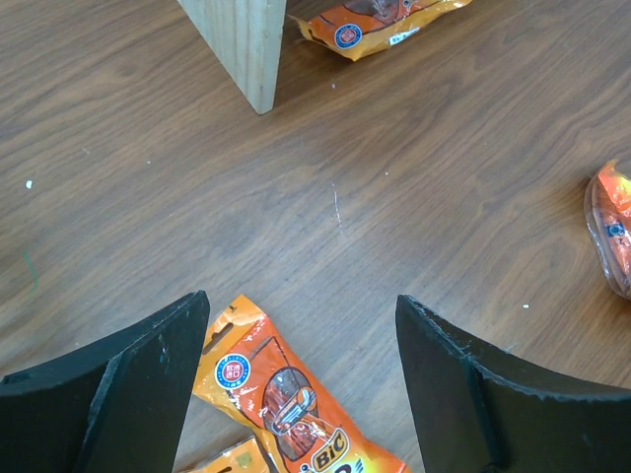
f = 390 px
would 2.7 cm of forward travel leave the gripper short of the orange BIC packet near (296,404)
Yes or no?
no

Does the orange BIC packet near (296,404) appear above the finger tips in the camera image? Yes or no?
no

